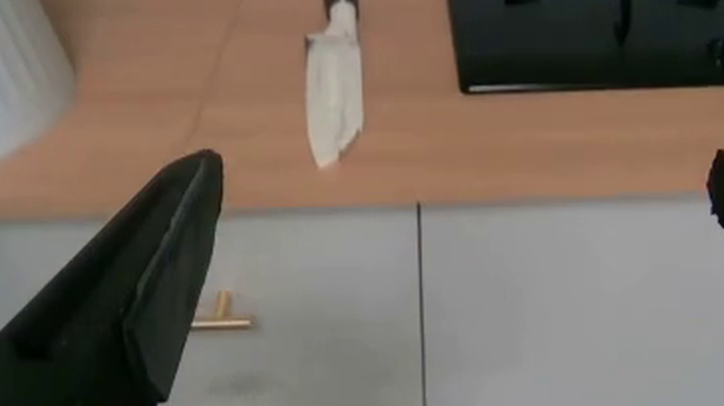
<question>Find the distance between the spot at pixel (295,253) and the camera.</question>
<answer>About 51.0 centimeters</answer>
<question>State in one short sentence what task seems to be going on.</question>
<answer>A gripper seems to be reaching toward a knife on a kitchen counter.</answer>
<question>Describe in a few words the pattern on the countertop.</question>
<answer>Light brown wood grain</answer>
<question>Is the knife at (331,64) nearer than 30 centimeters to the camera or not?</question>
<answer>No</answer>
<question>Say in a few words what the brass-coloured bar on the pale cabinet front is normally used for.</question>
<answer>Pulling the cabinet open</answer>
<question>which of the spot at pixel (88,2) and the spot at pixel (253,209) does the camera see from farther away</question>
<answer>The spot at pixel (88,2)</answer>
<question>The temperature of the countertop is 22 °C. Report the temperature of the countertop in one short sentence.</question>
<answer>The countertop is at 22 °C.</answer>
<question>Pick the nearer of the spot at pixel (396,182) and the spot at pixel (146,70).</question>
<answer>The spot at pixel (396,182)</answer>
